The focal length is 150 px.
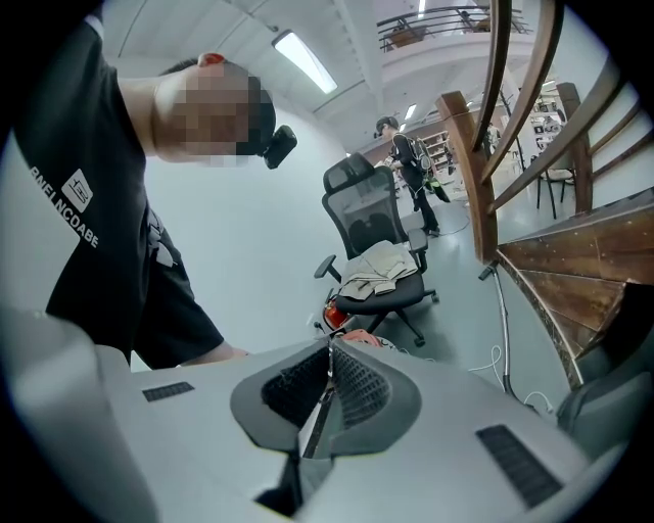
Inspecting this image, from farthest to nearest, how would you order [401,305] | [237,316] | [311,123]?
[311,123], [401,305], [237,316]

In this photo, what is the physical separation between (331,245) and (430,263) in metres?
1.06

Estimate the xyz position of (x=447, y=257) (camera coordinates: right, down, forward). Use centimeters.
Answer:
(122.0, -4.1, 137.1)

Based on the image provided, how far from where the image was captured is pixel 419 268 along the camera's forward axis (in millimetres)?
771

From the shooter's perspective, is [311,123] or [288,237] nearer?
[288,237]

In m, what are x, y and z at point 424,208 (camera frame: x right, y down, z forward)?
(1.246, -0.697, 1.773)

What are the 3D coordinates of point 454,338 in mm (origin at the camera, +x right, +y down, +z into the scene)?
(785, 485, 751)

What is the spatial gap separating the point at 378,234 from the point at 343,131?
4162 millimetres

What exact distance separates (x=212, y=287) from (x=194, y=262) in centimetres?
12.2

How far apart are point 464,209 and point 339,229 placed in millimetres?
2291

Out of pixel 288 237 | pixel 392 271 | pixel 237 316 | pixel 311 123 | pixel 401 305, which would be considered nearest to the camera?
pixel 237 316

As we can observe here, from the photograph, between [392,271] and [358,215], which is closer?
[392,271]

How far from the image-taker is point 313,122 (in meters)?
2.11

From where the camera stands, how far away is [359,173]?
0.91m

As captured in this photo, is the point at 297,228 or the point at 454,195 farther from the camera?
the point at 454,195

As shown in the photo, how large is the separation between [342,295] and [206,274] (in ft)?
2.36

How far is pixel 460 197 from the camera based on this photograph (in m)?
2.36

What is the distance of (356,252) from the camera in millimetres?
1174

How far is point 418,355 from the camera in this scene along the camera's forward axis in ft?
2.60

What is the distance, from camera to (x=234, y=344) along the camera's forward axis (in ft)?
1.71

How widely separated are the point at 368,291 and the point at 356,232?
463 millimetres

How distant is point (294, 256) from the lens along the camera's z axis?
985 mm

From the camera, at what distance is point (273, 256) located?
835 mm
